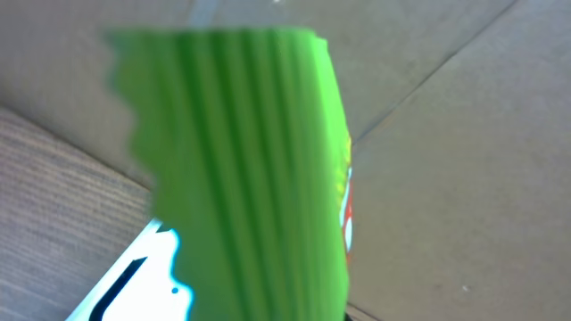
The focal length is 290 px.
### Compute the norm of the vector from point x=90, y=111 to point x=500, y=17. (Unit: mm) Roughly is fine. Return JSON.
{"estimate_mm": 320}

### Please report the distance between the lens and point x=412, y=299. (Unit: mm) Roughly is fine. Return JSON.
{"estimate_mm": 331}

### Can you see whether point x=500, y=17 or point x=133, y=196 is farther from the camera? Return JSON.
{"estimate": "point x=133, y=196"}

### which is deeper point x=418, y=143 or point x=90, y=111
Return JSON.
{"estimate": "point x=90, y=111"}

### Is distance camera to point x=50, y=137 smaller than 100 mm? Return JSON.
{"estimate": false}

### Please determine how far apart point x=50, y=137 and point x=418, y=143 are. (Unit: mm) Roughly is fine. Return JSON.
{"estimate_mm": 330}

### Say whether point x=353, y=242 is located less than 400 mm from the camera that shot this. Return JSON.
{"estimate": true}

